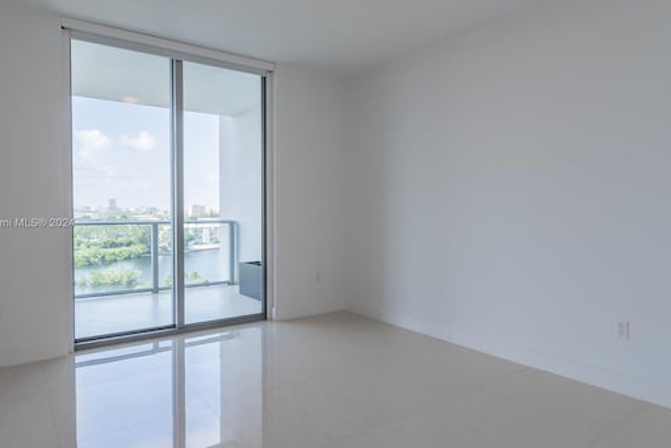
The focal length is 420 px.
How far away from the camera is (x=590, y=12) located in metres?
2.76

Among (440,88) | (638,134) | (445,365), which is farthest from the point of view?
(440,88)

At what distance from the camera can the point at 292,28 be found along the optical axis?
342cm

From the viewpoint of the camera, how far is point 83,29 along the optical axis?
3210 millimetres

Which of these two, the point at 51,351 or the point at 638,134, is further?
the point at 51,351

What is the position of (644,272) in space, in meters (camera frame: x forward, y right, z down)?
(2.57, 1.85, 0.29)

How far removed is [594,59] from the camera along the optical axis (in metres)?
2.75

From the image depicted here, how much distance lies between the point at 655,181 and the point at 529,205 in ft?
2.50

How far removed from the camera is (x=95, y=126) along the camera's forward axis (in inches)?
140

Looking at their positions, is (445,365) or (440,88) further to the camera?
(440,88)

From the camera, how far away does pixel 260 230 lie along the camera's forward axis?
14.4ft

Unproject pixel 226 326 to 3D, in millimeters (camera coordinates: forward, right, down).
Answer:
(4096, -1066, 999)

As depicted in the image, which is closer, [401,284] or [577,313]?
[577,313]

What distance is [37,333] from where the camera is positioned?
10.2ft

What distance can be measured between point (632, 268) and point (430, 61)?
2311 millimetres

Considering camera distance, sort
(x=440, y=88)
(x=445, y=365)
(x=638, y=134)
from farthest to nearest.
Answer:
(x=440, y=88)
(x=445, y=365)
(x=638, y=134)

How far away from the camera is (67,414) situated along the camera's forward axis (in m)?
2.31

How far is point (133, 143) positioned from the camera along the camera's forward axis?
3761 millimetres

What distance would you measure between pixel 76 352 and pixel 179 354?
81 cm

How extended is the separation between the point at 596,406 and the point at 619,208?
119 cm

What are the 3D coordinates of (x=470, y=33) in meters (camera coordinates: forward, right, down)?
(3.46, 1.10, -1.55)

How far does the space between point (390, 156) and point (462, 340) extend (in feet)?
6.10

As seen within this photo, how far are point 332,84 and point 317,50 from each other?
0.78 metres
